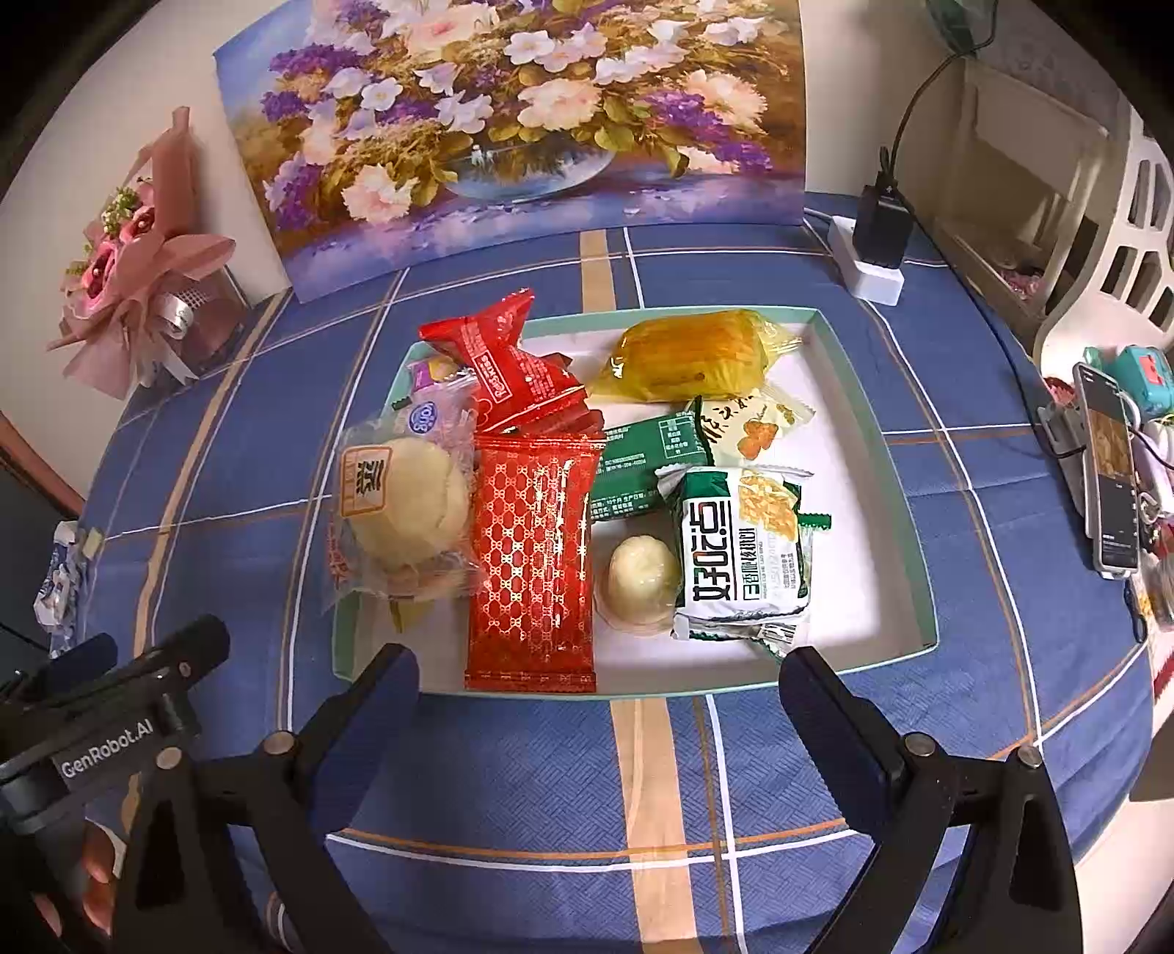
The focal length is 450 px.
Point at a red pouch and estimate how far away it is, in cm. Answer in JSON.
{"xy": [532, 528], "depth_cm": 19.0}
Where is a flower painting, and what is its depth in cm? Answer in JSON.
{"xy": [422, 150], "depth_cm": 30.0}
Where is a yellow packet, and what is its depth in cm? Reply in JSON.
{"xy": [719, 352], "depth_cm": 21.0}
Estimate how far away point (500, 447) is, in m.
0.192
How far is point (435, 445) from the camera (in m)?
0.175
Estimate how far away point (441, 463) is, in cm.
17.3
